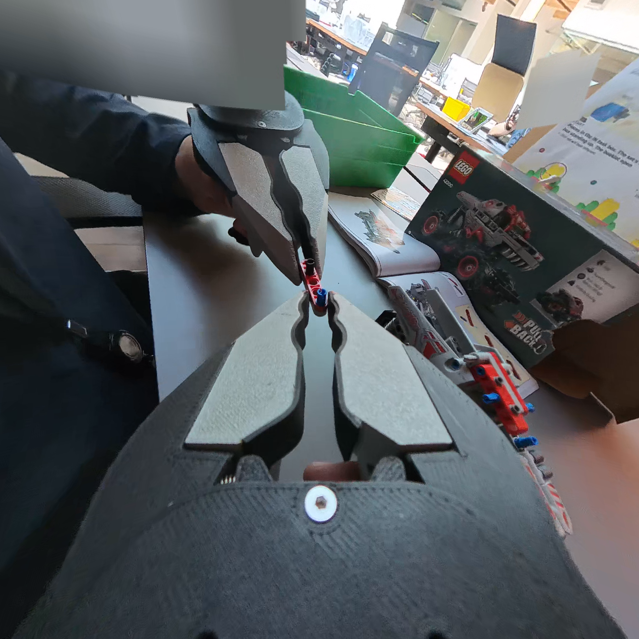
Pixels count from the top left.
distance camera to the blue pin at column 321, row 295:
5.6 inches.
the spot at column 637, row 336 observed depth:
10.4 inches.
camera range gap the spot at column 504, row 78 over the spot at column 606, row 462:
54.2 inches.
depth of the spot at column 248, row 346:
3.7 inches.
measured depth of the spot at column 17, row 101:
8.8 inches.
